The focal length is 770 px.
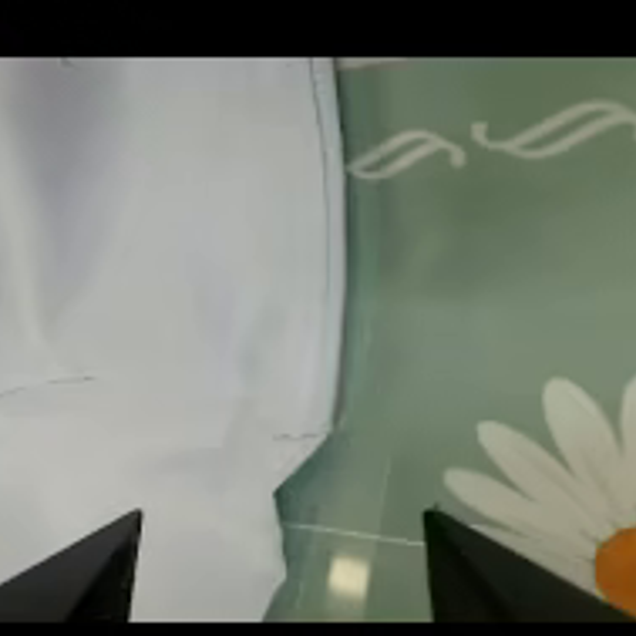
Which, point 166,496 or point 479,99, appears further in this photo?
point 166,496

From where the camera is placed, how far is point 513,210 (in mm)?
181

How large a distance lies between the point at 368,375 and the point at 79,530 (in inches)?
6.95

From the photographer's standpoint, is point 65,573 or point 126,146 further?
point 126,146

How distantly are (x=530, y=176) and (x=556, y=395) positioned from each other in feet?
0.191

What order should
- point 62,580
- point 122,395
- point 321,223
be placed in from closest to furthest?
point 62,580 < point 321,223 < point 122,395

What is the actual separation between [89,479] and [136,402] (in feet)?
0.183

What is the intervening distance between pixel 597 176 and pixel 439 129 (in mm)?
35

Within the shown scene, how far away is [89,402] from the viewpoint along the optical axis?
0.293 metres

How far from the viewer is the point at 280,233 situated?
212 mm

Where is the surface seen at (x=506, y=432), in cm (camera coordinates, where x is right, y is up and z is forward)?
(5.2, -3.1, 21.3)

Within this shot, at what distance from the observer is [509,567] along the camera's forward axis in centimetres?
15.5

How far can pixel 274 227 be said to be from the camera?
0.695ft

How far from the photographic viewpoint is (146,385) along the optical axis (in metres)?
0.273

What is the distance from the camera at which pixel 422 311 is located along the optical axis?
0.205m

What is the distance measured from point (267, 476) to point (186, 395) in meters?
0.040

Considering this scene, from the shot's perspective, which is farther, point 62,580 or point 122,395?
point 122,395

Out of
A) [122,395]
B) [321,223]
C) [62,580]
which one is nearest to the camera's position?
[62,580]

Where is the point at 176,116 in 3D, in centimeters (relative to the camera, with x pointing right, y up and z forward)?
(-3.7, 5.3, 20.7)

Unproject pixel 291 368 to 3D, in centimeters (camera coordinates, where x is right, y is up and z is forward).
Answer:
(-0.8, -1.6, 23.6)

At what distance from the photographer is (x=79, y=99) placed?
0.715ft

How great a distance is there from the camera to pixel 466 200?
18.4 cm
